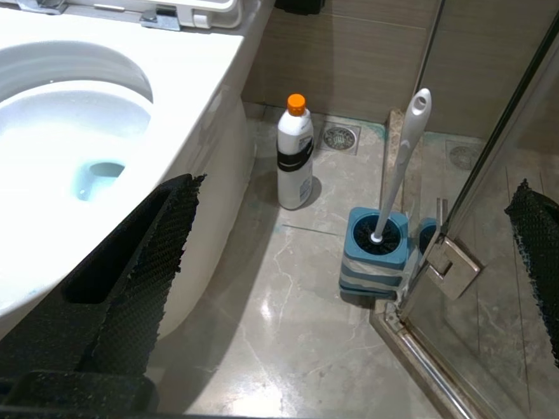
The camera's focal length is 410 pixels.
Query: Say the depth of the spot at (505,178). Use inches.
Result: 13.6 inches
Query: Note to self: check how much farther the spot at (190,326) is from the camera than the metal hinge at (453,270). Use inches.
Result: 11.4 inches
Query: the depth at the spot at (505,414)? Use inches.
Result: 20.6 inches
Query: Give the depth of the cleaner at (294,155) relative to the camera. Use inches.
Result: 30.1 inches
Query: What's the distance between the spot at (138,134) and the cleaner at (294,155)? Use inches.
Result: 10.9 inches
